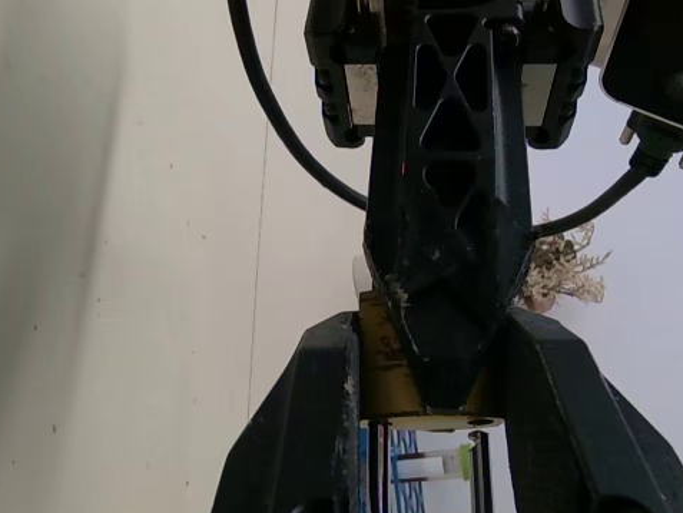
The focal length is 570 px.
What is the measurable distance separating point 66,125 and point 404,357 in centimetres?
21.5

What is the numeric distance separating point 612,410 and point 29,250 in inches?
8.30

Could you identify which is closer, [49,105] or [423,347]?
[423,347]

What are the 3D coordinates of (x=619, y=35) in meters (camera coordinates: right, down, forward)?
(0.067, -0.053, 0.132)

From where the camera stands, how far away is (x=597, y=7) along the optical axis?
11.5 centimetres

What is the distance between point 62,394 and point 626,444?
0.685 ft

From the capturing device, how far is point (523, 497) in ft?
0.244

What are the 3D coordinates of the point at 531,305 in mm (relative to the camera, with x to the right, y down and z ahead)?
(242, 63, 702)

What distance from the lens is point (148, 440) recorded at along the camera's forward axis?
0.257 meters

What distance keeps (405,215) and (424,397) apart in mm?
30

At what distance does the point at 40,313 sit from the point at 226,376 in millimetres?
146

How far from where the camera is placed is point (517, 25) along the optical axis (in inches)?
4.33

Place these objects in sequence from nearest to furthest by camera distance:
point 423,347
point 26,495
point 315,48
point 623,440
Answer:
1. point 623,440
2. point 423,347
3. point 315,48
4. point 26,495

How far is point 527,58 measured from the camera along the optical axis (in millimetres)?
118

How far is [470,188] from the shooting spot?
3.72 inches

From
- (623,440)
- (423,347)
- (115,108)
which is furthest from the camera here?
(115,108)

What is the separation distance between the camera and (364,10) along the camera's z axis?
114mm

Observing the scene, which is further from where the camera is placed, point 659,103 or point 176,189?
point 176,189

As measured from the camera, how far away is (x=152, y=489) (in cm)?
25.4

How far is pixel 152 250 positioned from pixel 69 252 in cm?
5.8

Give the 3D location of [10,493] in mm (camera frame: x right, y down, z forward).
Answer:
(-109, 78, 185)

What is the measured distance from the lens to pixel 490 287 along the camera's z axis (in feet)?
0.294
